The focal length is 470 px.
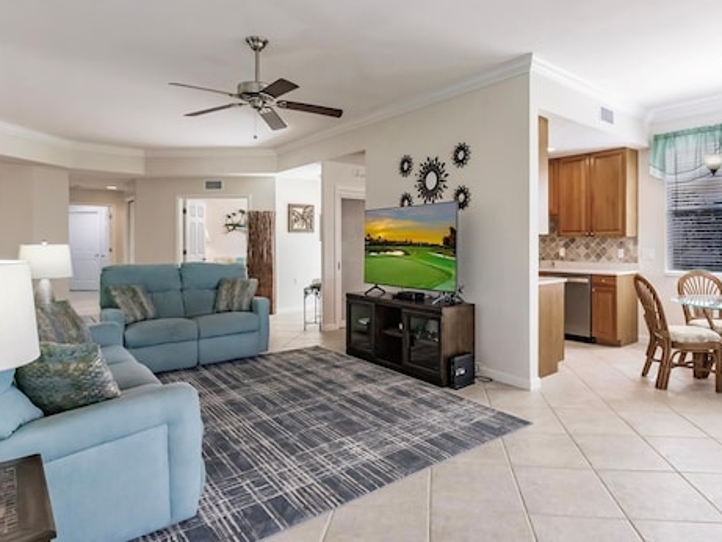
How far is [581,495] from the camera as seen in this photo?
2.26 meters

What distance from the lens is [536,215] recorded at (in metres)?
3.75

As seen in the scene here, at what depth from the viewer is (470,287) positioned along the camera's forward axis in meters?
4.25

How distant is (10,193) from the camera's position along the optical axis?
23.6 ft

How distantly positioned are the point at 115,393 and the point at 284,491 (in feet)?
3.07

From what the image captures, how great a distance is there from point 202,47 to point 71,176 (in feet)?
19.3

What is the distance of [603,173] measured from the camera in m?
5.38

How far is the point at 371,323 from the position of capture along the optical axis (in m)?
4.80

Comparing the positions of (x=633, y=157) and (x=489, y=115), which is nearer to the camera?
(x=489, y=115)

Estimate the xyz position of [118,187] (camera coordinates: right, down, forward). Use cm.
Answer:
(-490, -173, 1001)

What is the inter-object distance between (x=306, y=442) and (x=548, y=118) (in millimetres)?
3329

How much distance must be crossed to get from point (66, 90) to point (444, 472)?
191 inches

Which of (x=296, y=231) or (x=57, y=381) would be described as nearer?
(x=57, y=381)

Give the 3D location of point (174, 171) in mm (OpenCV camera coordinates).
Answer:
(-2984, -1631, 7856)

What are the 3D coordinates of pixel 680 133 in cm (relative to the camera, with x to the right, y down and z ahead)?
(354, -151, 479)

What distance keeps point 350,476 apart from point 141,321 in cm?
313

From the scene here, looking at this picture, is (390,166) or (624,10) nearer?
(624,10)

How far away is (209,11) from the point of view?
300 cm

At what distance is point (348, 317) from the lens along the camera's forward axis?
522cm

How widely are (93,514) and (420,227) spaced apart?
314 centimetres

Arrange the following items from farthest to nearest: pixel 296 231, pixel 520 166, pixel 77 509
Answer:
1. pixel 296 231
2. pixel 520 166
3. pixel 77 509

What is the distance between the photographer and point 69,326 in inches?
135

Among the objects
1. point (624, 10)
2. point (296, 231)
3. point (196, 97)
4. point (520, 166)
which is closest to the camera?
point (624, 10)
